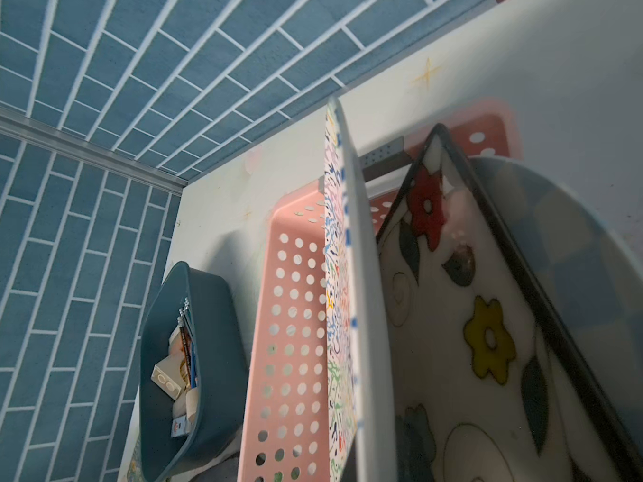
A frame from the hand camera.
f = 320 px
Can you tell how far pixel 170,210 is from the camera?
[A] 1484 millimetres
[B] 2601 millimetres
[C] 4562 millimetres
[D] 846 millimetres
[D]
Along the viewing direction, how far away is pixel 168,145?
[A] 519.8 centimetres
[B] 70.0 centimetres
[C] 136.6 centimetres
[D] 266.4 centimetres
[B]
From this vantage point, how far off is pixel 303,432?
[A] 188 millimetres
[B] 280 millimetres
[B]
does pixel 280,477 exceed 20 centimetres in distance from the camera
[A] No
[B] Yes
[B]
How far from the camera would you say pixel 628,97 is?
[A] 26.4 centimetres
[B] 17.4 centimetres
[B]
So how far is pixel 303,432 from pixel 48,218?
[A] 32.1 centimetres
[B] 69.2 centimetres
[B]
